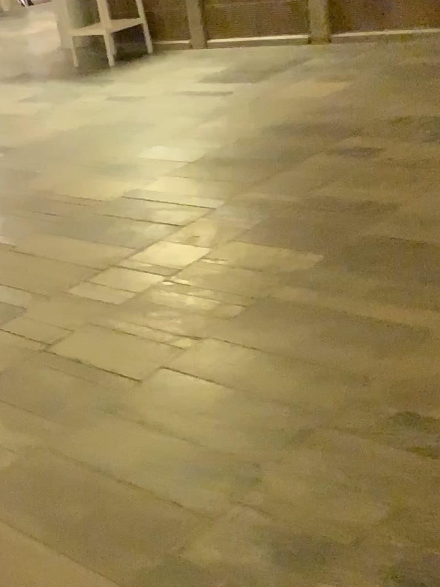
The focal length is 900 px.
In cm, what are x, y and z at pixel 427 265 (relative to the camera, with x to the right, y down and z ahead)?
(67, -9, 292)

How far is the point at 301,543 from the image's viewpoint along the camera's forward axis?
178 centimetres

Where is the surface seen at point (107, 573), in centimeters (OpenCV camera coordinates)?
(-23, 57, 178)

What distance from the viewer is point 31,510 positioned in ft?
6.61

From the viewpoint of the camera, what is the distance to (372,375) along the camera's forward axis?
2336mm

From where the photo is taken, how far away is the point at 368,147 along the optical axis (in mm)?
4206

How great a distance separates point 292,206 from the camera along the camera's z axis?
3646 mm

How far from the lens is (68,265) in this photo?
344cm

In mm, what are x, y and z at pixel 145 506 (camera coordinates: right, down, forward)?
(-167, 474, 1969)

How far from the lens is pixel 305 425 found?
2.17m

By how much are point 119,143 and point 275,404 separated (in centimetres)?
303

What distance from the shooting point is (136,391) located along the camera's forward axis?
2452 mm

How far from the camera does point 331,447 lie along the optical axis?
2071mm
